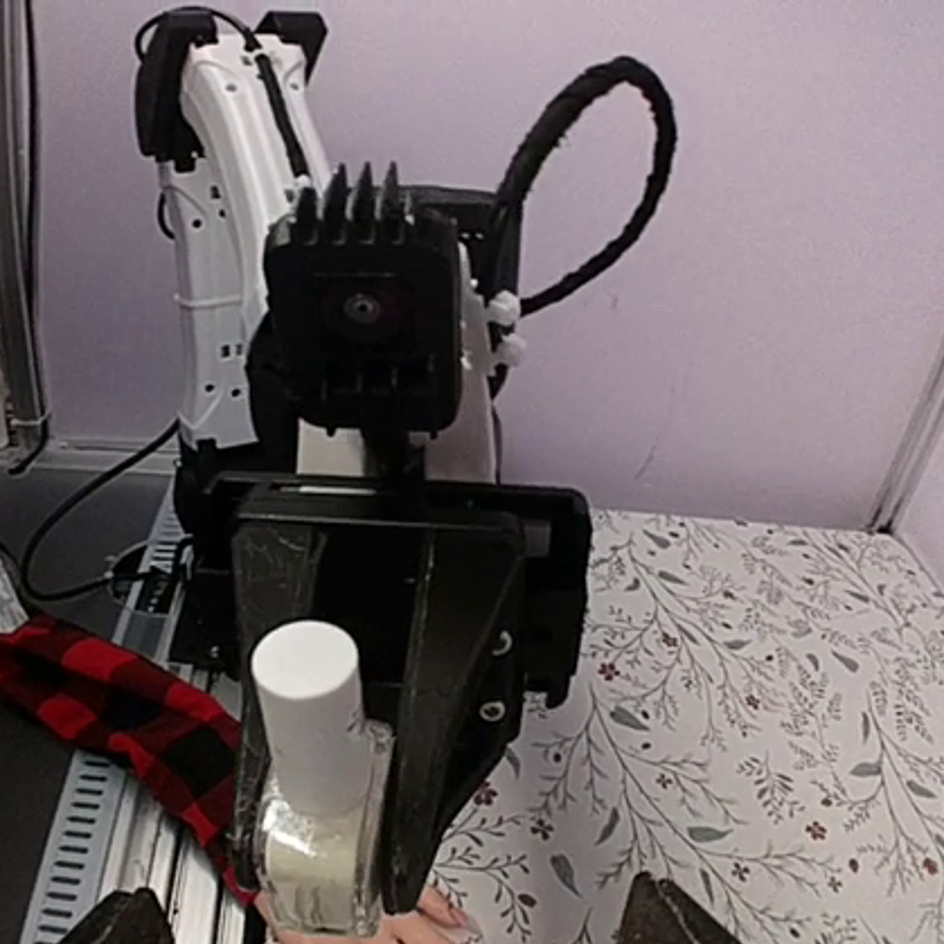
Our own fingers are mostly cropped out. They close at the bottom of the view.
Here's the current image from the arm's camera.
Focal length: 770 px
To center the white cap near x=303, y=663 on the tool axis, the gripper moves 0.012m left and 0.025m up.
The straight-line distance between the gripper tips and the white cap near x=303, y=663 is 0.039m.
